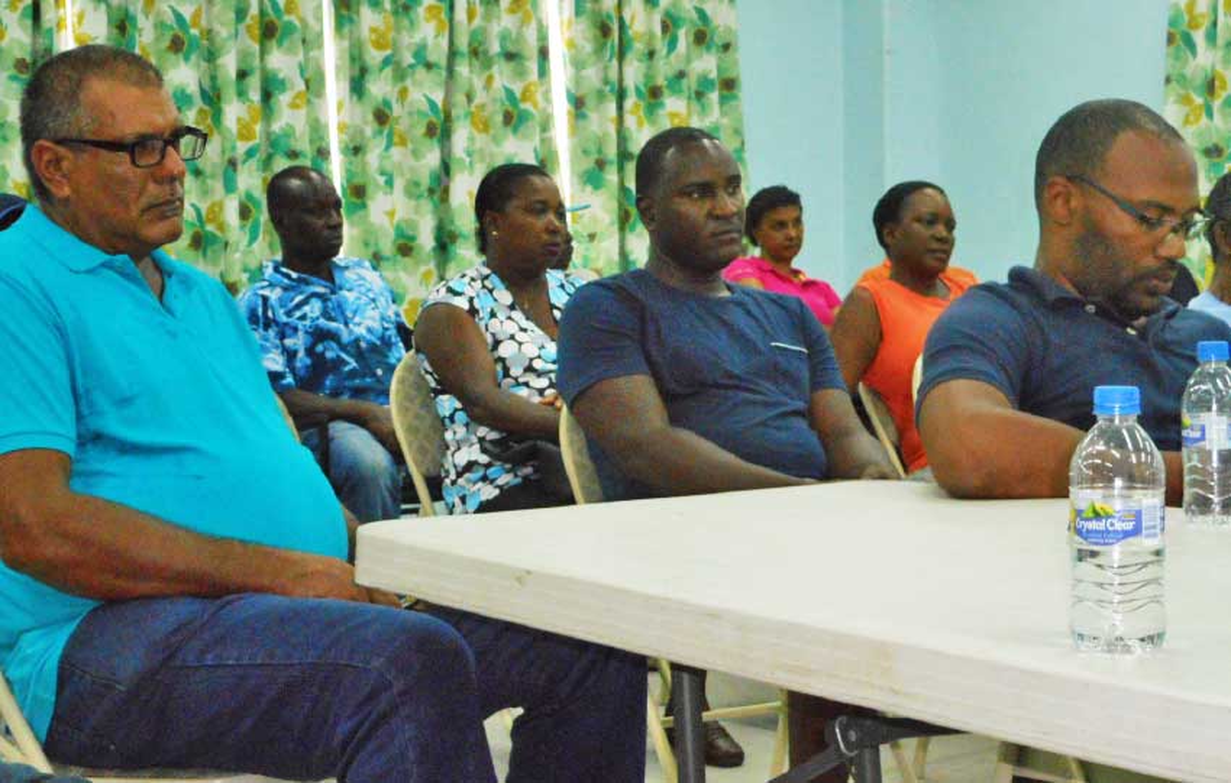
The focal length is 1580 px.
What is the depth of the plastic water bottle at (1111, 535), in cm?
112.9
